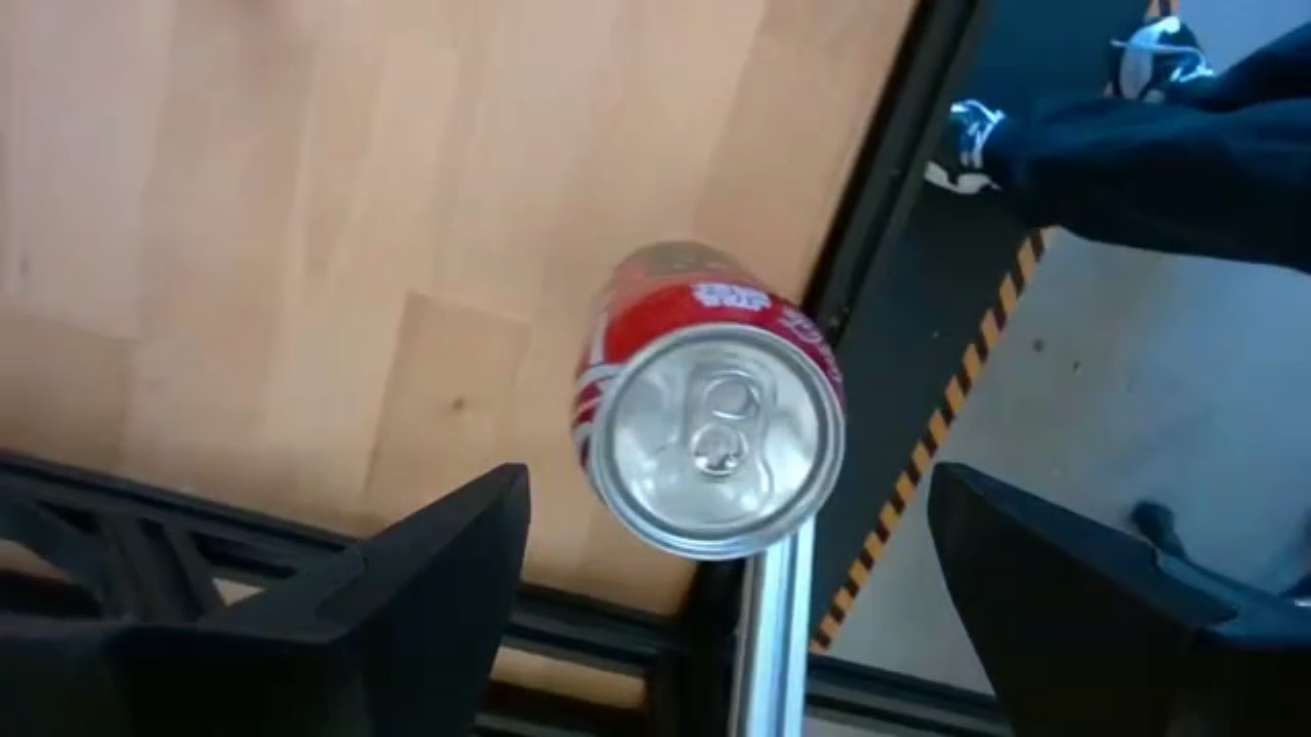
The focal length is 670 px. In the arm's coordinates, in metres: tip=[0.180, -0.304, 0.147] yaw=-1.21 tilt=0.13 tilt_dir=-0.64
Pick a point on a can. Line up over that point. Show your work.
Can: pixel (707, 379)
Where the gripper would land: (694, 425)
Gap right in the picture ≈ 0.003 m
Gap up in the picture ≈ 0.011 m
Picture right, in the arm's axes = (cos(yaw), sin(yaw)) = (cos(-1.21), sin(-1.21)) = (0.353, -0.936)
Picture up, in the arm's axes = (-sin(yaw), cos(yaw)) = (0.936, 0.353)
Move = gap right × picture right + gap up × picture up = 0.003 × (0.353, -0.936) + 0.011 × (0.936, 0.353) = (0.011, 0.001) m
Target = tip + move = (0.180, -0.304) + (0.011, 0.001) = (0.191, -0.303) m
Distance to move = √(0.011² + 0.001²) = 0.011 m
Already lined up (within 0.02 m)? 0.011 < 0.02, so yes
